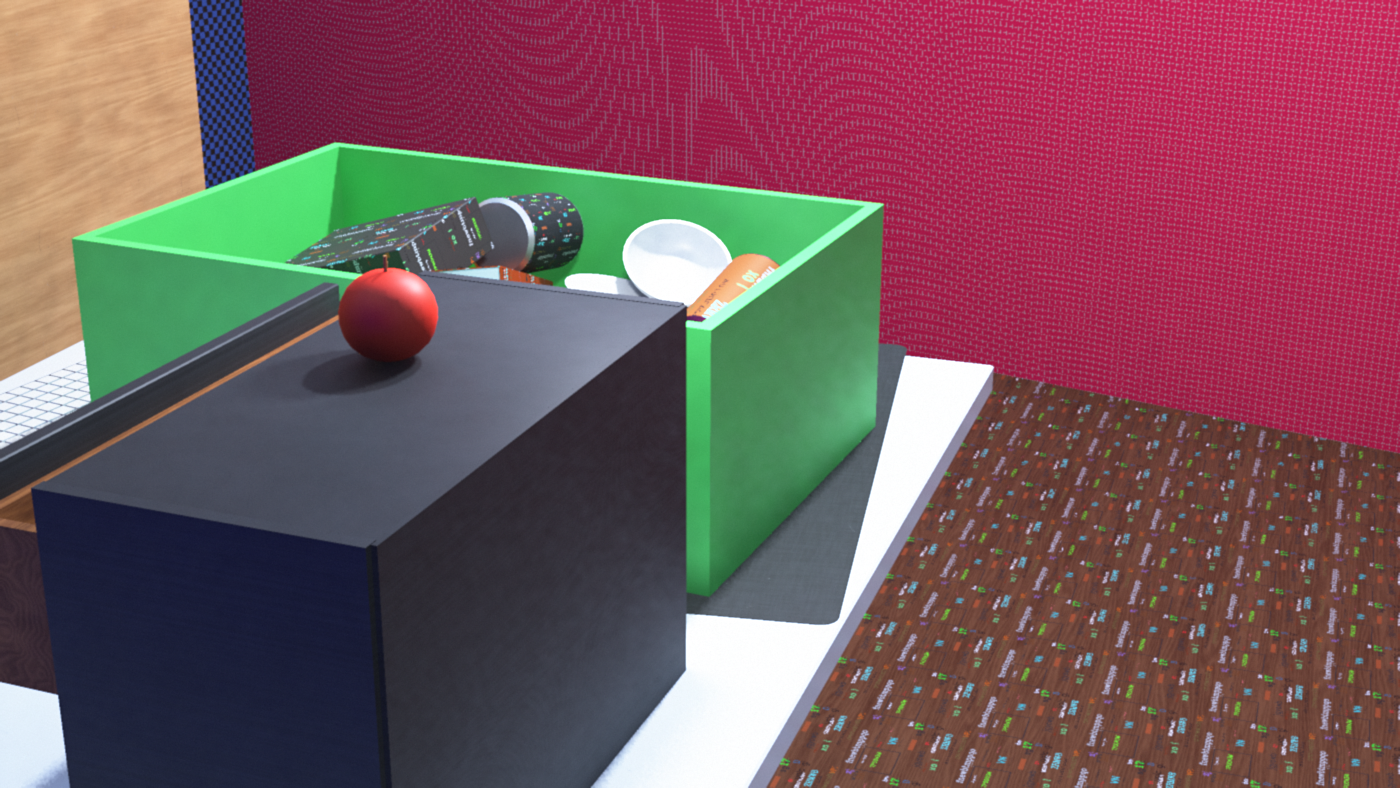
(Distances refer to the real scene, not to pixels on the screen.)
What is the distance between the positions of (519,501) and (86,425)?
0.27m

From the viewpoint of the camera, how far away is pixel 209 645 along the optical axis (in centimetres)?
98.0

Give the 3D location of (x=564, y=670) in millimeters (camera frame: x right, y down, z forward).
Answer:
(-83, 169, 1167)

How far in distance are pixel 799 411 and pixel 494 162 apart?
0.47m

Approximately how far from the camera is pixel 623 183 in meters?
1.85

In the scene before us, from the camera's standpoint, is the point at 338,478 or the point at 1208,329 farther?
the point at 1208,329

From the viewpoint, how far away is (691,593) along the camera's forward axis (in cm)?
149.6

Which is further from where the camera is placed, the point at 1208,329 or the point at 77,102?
the point at 1208,329

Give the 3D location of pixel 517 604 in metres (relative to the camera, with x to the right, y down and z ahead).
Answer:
(-0.104, 0.120, 1.089)

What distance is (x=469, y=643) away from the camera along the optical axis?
1.04 metres

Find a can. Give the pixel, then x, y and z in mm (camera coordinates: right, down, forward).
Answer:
(532, 232), at (-153, -148, 1745)

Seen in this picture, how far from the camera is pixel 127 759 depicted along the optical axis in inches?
40.52

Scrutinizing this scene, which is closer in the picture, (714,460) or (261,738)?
(261,738)

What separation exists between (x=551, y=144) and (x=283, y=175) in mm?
3045

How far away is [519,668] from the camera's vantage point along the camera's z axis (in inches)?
43.45

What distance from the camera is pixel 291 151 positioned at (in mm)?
5407

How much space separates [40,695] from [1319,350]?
318.3 centimetres

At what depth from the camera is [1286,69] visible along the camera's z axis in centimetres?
384.4
